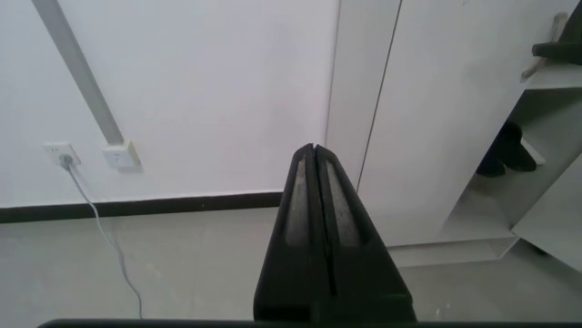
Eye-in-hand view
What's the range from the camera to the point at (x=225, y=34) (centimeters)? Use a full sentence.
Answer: The range from the camera to the point at (x=225, y=34) is 54.3 centimeters.
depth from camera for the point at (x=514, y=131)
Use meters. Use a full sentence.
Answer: The camera sees the point at (x=514, y=131) at a depth of 0.614 meters.
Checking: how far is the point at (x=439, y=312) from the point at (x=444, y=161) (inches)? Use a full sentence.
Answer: From the point at (x=439, y=312) to the point at (x=444, y=161) it is 16.4 inches.
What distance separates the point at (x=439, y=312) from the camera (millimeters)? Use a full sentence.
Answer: The camera sees the point at (x=439, y=312) at a depth of 688 millimeters.
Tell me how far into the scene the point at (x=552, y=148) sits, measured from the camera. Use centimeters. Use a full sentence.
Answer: The point at (x=552, y=148) sits 57.3 centimeters from the camera.
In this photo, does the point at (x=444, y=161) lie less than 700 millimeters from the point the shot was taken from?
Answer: Yes
